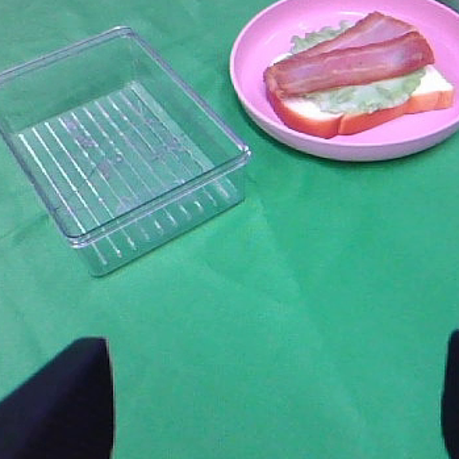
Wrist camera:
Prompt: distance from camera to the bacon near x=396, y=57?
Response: Maybe 52.1 cm.

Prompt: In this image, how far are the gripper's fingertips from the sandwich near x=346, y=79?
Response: About 41.7 cm.

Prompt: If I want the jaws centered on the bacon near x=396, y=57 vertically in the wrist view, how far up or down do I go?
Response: I'd say 0.2 cm up.

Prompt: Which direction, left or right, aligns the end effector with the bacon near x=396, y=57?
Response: Confirmed: right.

